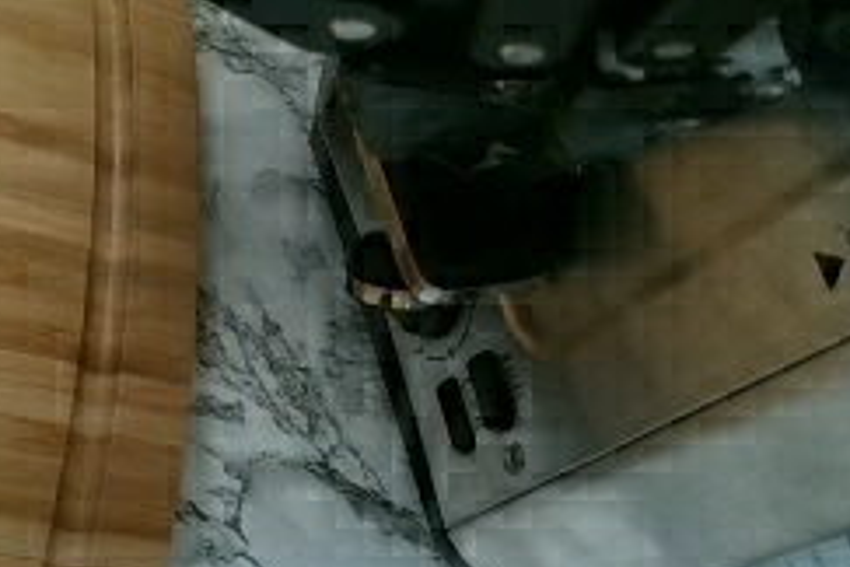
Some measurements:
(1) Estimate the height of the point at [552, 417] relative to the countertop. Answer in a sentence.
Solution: It's 3.0 in up.
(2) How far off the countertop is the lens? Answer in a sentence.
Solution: It's 9.5 in up.
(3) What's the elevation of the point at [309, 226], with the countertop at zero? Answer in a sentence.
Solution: It's 0.0 in up.
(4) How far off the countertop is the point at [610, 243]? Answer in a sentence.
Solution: Its height is 4.3 in.
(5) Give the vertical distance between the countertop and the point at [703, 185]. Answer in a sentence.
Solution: It's 5.1 in up.
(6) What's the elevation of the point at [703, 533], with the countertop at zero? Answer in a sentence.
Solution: It's 3.7 in up.
